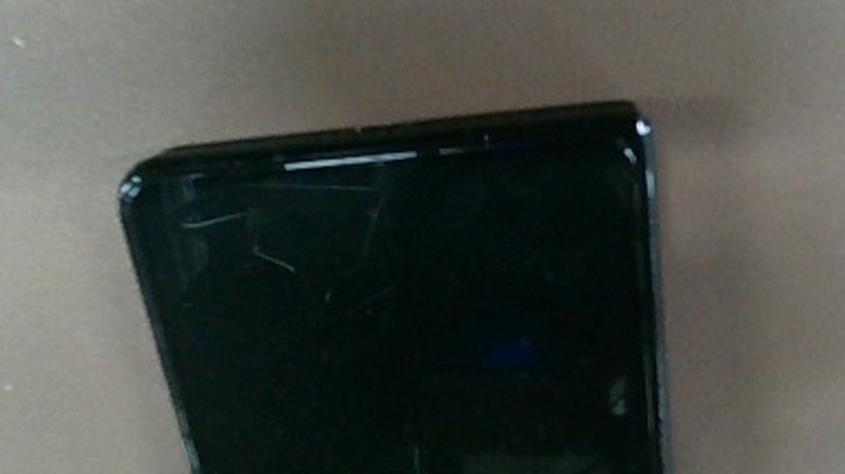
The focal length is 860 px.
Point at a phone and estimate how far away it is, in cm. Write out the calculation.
Pixel: (406, 315)
Endpoints: (193, 466), (665, 440)
Size in the image = √((665 − 193)² + (466 − 440)²) = 473 px
Real size ≈ 7.0 cm
Distance = focal length × real size / size in the image = 860 × 7.0 / 473 = 12.7 cm
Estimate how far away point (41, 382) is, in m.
0.13
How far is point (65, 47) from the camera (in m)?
0.11
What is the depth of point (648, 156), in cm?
11.2
